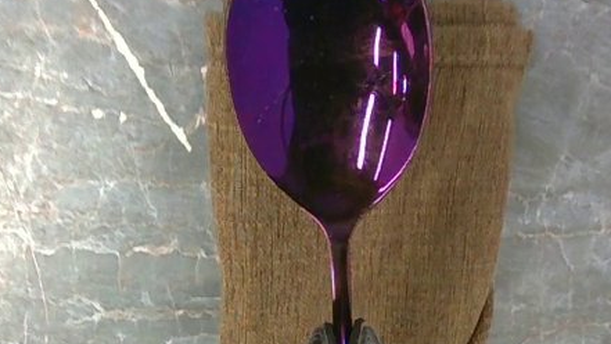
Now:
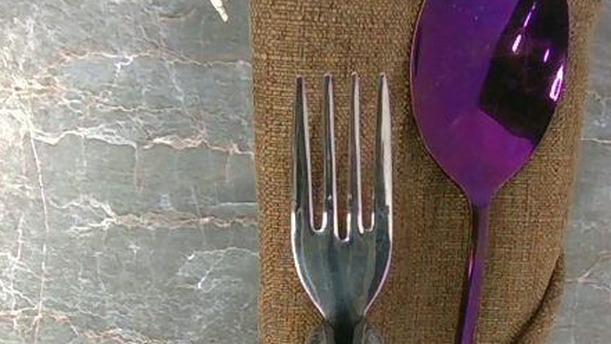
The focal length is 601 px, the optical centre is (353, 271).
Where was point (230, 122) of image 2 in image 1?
[197, 232]
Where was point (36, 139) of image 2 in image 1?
[36, 251]
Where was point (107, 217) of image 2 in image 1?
[97, 312]
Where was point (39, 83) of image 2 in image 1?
[37, 207]
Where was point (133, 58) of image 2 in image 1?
[114, 184]
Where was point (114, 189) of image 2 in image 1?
[102, 289]
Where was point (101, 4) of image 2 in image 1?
[85, 142]
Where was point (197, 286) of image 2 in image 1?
out of view
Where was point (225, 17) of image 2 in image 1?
[189, 148]
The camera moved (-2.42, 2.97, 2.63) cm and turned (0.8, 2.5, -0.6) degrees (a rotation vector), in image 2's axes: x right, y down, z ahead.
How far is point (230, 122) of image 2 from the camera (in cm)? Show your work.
In image 1: (197, 232)
Lens distortion: small
Corrected for the turn = (197, 232) rotated by (-0.8, -2.5, 0.6) degrees = (169, 238)
Disparity in y = 238 − 122 = 116 px
Pixels from centre = 238 − 271 = -33 px
Depth = (focal length × move down − pixels from centre × move ahead) / disparity = (601 × 2.97 − (-33) × 2.63) / 116 = (1784.97 − (-86.79)) / 116 = 1871.76 / 116 = 16.1 cm
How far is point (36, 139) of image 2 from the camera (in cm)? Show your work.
In image 1: (36, 251)
Lens distortion: small
Corrected for the turn = (36, 251) rotated by (-0.8, -2.5, 0.6) degrees = (2, 255)
Disparity in y = 255 − 139 = 116 px
Pixels from centre = 255 − 271 = -16 px
Depth = (focal length × move down − pixels from centre × move ahead) / disparity = (601 × 2.97 − (-16) × 2.63) / 116 = (1784.97 − (-42.08)) / 116 = 1827.05 / 116 = 15.8 cm
